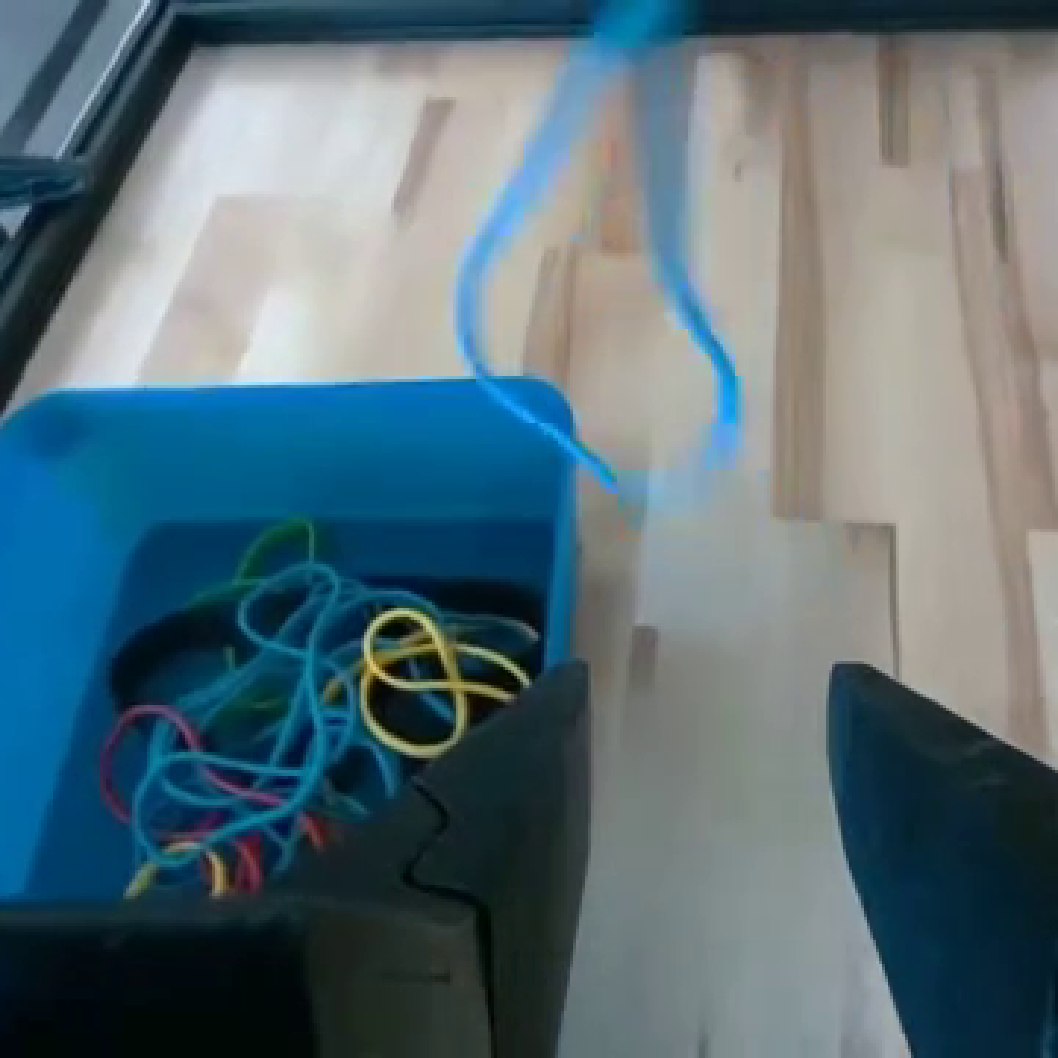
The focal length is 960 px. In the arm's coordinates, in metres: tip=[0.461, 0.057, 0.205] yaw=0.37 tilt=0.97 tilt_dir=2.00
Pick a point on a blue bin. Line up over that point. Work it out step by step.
Blue bin: at (136, 480)
Spot straight below the gripper: (725, 996)
Gap right in the picture ≈ -0.200 m
Gap up in the picture ≈ 0.165 m
Picture right, in the arm's axes = (cos(yaw), sin(yaw)) = (cos(0.37), sin(0.37)) = (0.932, 0.362)
Picture up, in the arm's axes = (-sin(yaw), cos(yaw)) = (-0.362, 0.932)
Move = gap right · picture right + gap up · picture up = -0.200 · (0.932, 0.362) + 0.165 · (-0.362, 0.932) = (-0.246, 0.081) m
New position = tip + move = (0.461, 0.057) + (-0.246, 0.081) = (0.215, 0.138) m
Distance to move = √((-0.246)² + 0.081²) = 0.259 m
Already lined up (within 0.02 m)? 0.259 ≥ 0.02, so no
